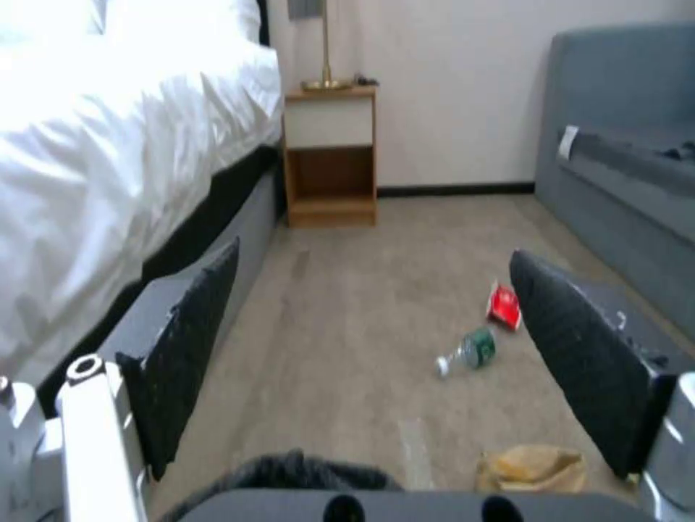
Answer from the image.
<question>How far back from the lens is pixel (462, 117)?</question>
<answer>1.76 m.</answer>
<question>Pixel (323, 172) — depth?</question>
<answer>Depth: 1.84 m.</answer>
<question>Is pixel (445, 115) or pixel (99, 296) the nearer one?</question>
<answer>pixel (99, 296)</answer>
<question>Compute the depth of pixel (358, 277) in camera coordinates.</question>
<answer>About 1.26 m.</answer>
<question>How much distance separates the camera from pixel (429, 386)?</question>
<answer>Its depth is about 0.84 m.</answer>
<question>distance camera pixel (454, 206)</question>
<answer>The camera is 1.75 m from pixel (454, 206).</answer>
